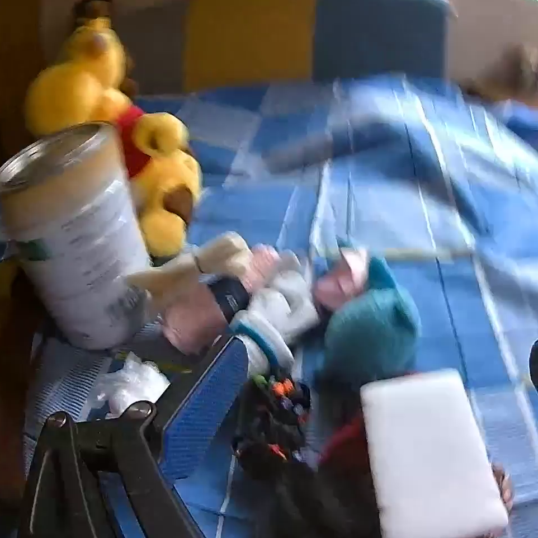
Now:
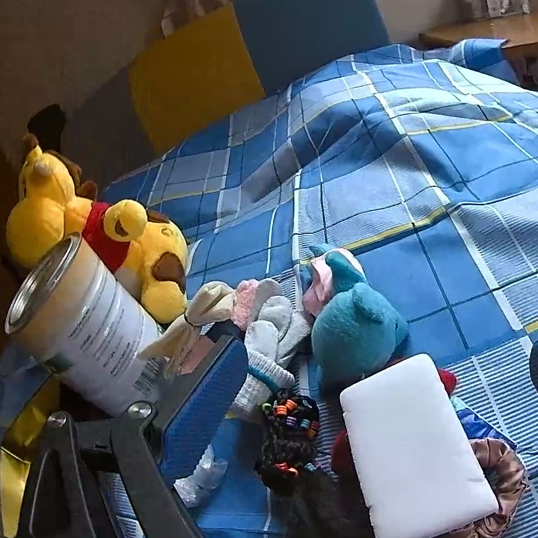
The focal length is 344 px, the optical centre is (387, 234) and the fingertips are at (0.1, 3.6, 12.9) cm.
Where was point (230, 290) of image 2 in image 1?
[246, 248]
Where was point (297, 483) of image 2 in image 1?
[283, 470]
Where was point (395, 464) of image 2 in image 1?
[418, 474]
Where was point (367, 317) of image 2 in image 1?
[404, 322]
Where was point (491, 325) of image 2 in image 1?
[492, 367]
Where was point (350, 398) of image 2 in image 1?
[374, 394]
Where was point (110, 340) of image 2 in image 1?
[101, 250]
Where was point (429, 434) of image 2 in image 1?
[452, 445]
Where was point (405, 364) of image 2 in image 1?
[432, 374]
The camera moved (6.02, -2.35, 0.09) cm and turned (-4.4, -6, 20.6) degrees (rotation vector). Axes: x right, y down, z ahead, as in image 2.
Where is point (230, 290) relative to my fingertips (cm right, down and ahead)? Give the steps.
Same point in image 1: (246, 248)
Lens distortion: too large to triangulate
Estimated depth ≈ 28.8 cm
Right of the camera ≈ -14.3 cm
Down from the camera ≈ 5.1 cm
Offset = (right, down, depth) - fingertips = (-14.3, 5.1, 28.8) - (0.1, 3.6, 12.9) = (-14.4, 1.5, 15.9) cm
Between the fingers? no
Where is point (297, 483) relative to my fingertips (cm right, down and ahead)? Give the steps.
Same point in image 1: (283, 470)
Lens distortion: too large to triangulate
Estimated depth ≈ 16.2 cm
Right of the camera ≈ -5.4 cm
Down from the camera ≈ 14.9 cm
Offset = (right, down, depth) - fingertips = (-5.4, 14.9, 16.2) - (0.1, 3.6, 12.9) = (-5.5, 11.3, 3.3) cm
Between the fingers? no
